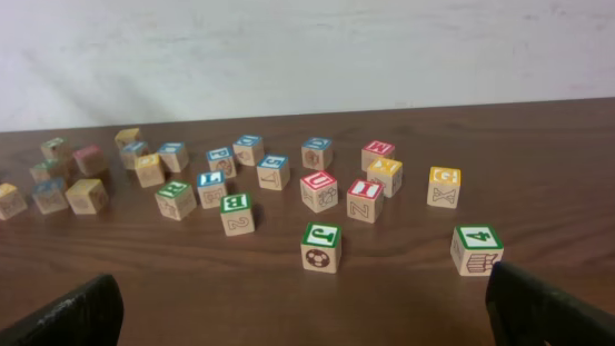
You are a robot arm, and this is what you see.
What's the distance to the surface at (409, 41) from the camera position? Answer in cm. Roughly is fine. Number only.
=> 55
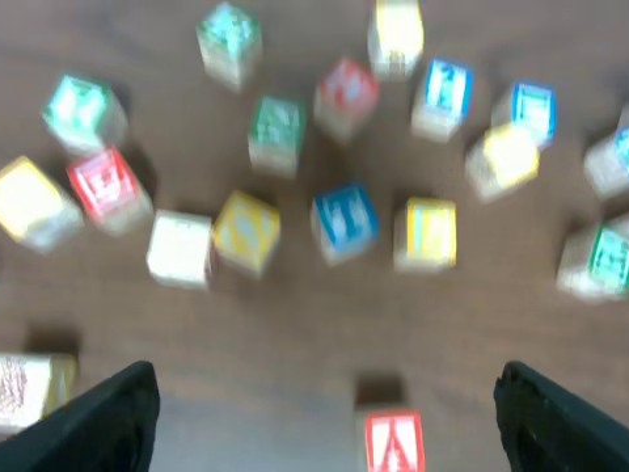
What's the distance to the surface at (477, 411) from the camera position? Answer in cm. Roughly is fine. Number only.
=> 25
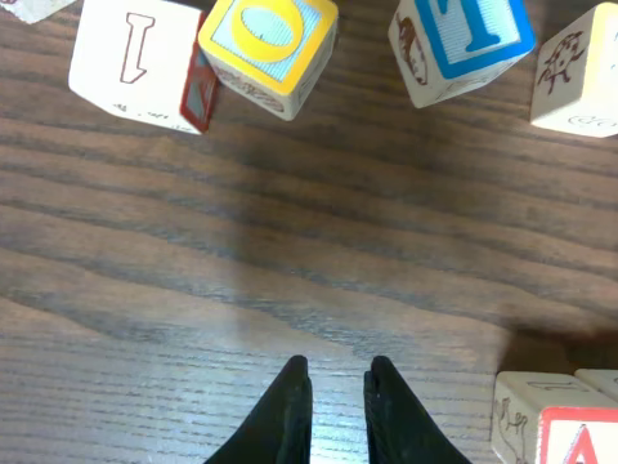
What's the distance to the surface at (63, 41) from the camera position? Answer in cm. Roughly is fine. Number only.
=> 14
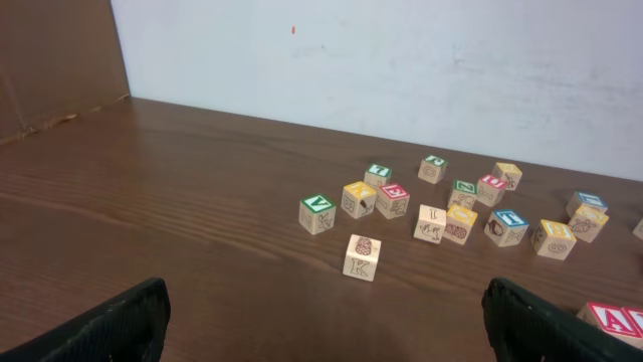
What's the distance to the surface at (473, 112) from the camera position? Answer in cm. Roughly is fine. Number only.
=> 56
